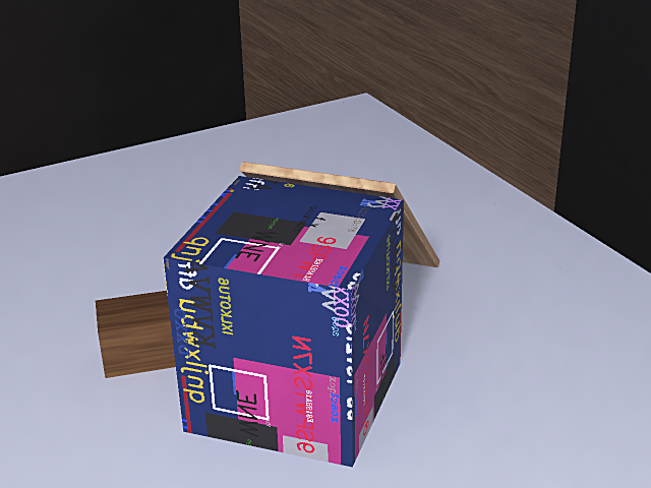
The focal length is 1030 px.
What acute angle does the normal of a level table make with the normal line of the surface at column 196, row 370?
90°
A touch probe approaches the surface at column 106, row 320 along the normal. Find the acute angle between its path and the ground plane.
90°
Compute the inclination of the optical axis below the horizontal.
31°
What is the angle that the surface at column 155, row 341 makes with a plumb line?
0°
